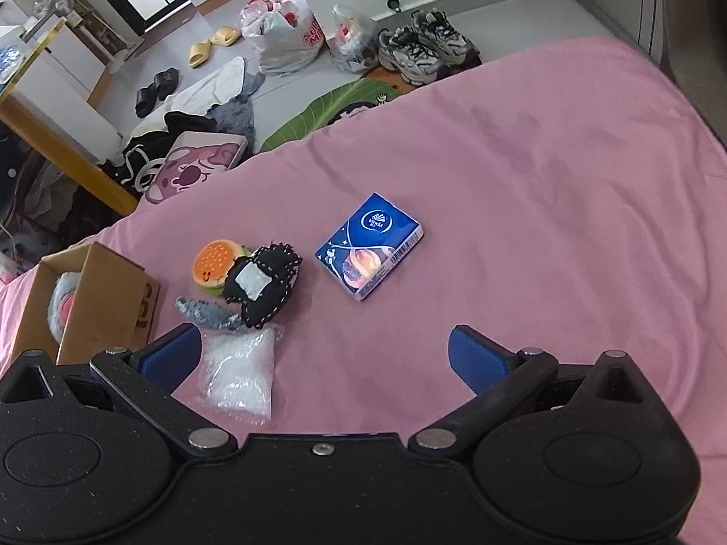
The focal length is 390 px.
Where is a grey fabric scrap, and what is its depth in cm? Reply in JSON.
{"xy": [209, 315], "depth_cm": 28.5}
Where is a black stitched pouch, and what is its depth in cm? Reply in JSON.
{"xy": [263, 289], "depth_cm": 27.9}
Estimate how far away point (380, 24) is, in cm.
108.5
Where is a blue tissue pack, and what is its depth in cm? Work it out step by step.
Pixel: (371, 246)
Endpoints: (336, 279), (402, 211)
Size in the image = sqrt((402 - 336)^2 + (279 - 211)^2) = 95 px
Actual size: about 7.1 cm
Distance from the camera = focal length * actual size / size in the image = 390 * 7.1 / 95 = 29.1 cm
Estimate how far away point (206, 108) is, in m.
1.410
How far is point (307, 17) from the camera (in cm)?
113.6
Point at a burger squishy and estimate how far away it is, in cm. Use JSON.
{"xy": [215, 264], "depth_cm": 33.1}
